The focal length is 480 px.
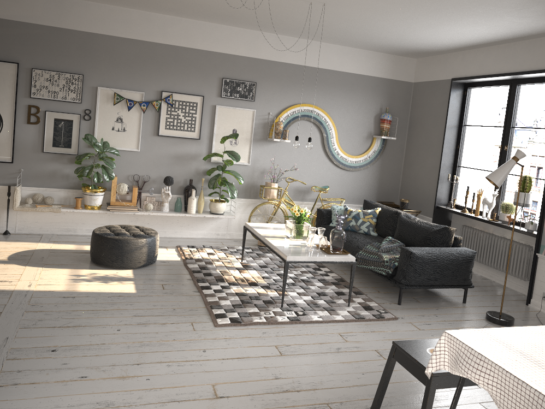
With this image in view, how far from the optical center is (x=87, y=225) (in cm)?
644

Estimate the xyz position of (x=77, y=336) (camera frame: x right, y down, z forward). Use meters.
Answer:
(-1.42, 0.96, 3.59)

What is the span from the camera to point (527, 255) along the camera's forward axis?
18.8 feet

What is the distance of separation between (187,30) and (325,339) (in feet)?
14.7

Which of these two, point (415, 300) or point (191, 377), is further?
point (415, 300)

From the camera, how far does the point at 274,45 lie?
6.80 m

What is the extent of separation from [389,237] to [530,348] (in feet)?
11.3

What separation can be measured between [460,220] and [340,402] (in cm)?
457

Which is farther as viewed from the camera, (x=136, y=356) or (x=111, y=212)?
(x=111, y=212)

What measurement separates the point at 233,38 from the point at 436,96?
3.10 meters

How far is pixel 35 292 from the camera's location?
4330 mm

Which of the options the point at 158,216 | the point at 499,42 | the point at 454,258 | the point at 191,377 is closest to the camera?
the point at 191,377

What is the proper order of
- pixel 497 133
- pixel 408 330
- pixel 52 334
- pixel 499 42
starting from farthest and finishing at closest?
pixel 497 133 > pixel 499 42 > pixel 408 330 > pixel 52 334

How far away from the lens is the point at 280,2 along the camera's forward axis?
5033mm

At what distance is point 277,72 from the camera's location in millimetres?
6886

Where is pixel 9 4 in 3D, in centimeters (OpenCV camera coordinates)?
(-317, -240, 567)

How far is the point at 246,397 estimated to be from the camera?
3054mm

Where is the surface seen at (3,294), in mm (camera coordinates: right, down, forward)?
(-2308, 768, 4207)

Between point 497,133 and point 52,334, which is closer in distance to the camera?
point 52,334

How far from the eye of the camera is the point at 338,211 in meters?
6.75

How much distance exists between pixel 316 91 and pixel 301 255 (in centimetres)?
339

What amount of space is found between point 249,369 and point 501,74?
187 inches

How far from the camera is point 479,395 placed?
3.38 metres
